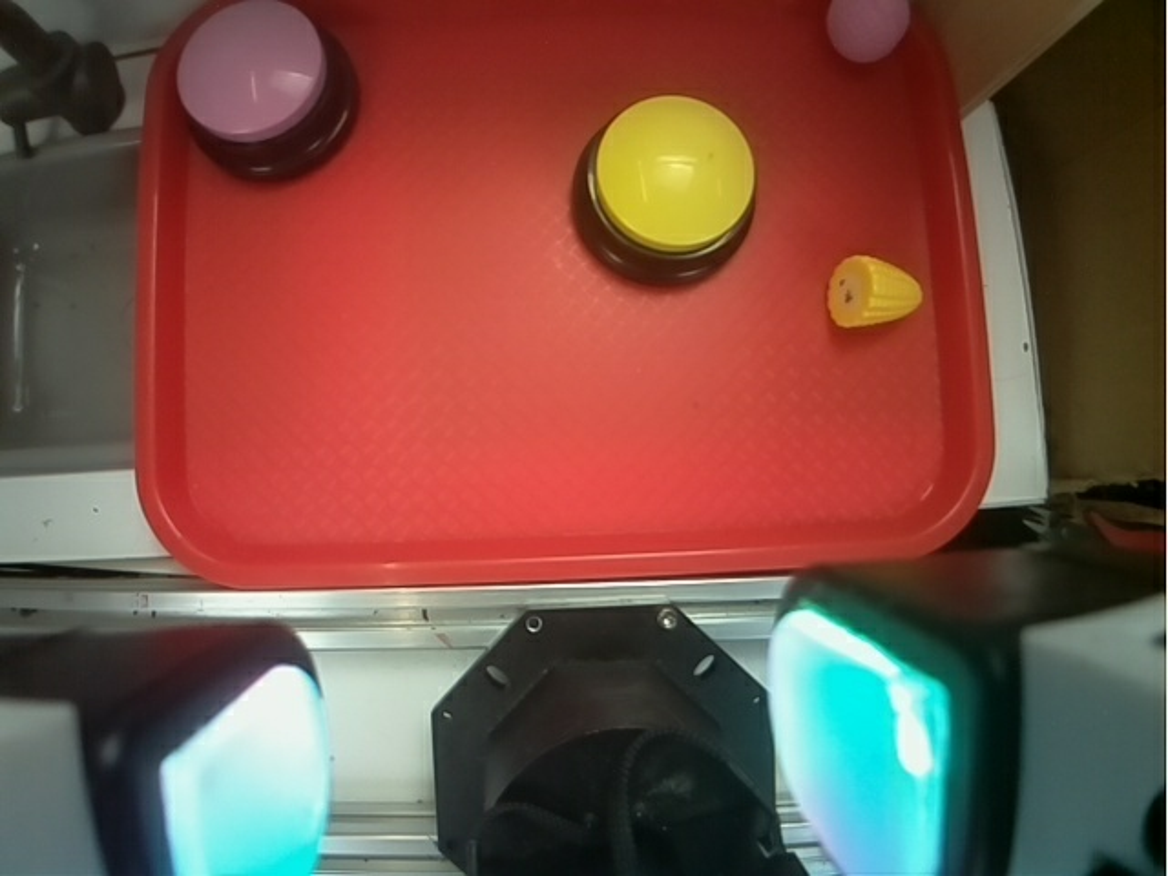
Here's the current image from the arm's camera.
To sit at the horizontal centre of the frame, the corn should move left.
Left/right direction to push the yellow button to the corn: right.
